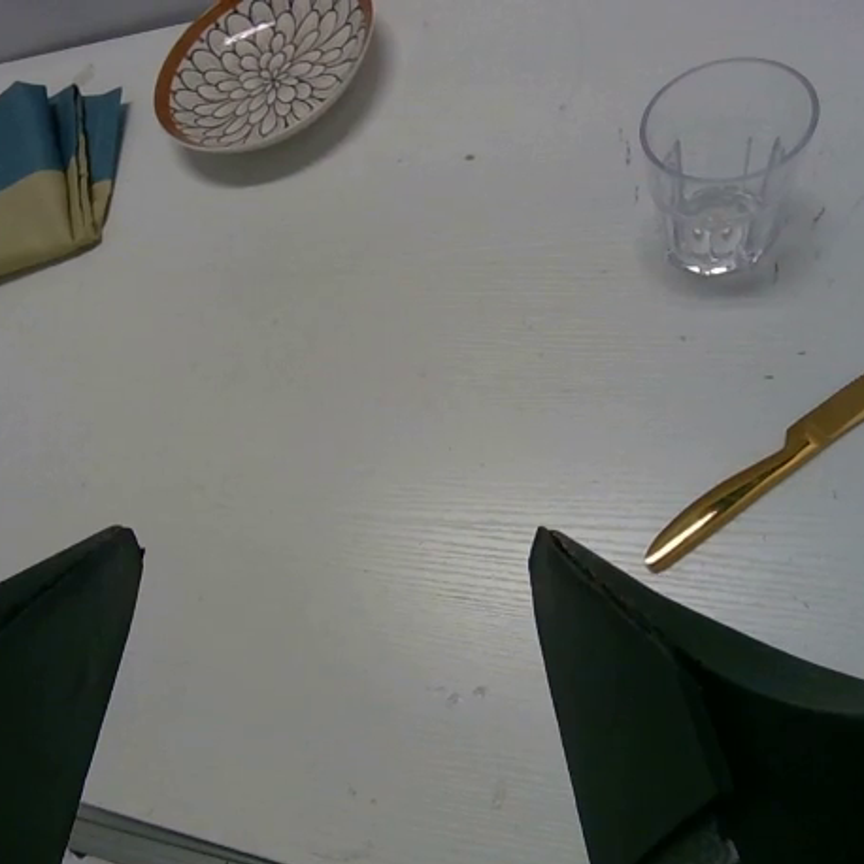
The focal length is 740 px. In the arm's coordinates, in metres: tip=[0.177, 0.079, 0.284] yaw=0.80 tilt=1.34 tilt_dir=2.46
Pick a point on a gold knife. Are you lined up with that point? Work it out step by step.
Gold knife: pixel (808, 453)
Going straight down, the gripper lands at: (539, 707)
Gap right in the image ≈ 0.151 m
Gap up in the image ≈ 0.120 m
Image right, in the arm's axes = (cos(yaw), sin(yaw)) = (cos(0.80), sin(0.80)) = (0.697, 0.717)
Image up, in the arm's axes = (-sin(yaw), cos(yaw)) = (-0.717, 0.697)
Move = gap right * image right + gap up * image up = 0.151 * (0.697, 0.717) + 0.120 * (-0.717, 0.697) = (0.019, 0.192) m
Target = tip + move = (0.177, 0.079) + (0.019, 0.192) = (0.196, 0.271) m
Distance to move = sqrt(0.019^2 + 0.192^2) = 0.193 m
Lined up (within 0.02 m)? 0.193 >= 0.02, so no
